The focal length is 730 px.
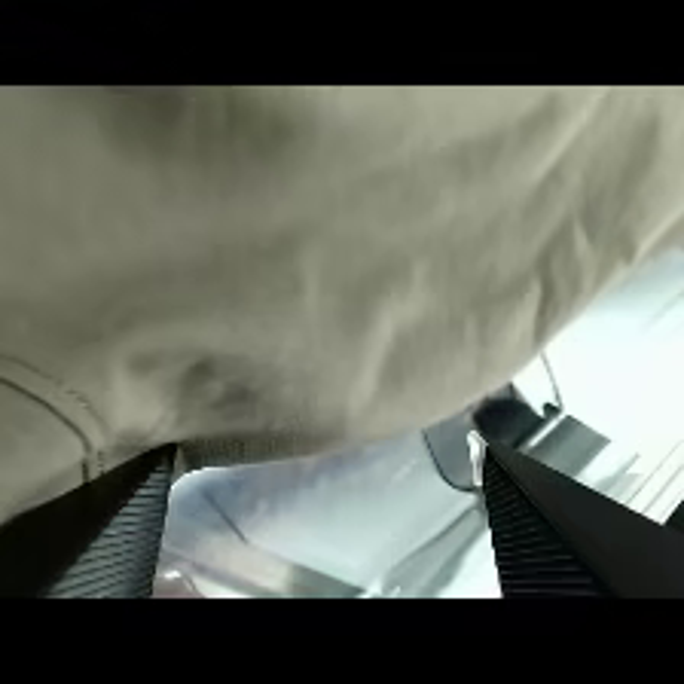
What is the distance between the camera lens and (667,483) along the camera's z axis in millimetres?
485

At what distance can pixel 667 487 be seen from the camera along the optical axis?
49.1 cm
